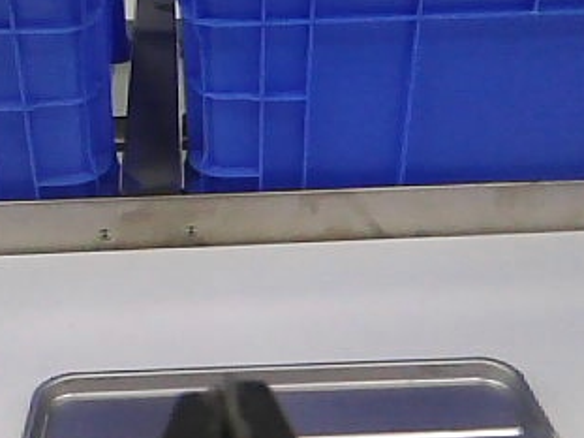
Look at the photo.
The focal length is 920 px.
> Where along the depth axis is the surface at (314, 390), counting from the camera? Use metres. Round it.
It's about 0.46 metres away.
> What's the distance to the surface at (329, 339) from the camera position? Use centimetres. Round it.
Depth: 51 centimetres.
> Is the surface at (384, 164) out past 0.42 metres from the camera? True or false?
true
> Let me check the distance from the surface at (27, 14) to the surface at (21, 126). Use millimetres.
75 millimetres or so.
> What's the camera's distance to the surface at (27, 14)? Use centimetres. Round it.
52 centimetres from the camera.
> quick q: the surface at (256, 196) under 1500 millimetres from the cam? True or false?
true
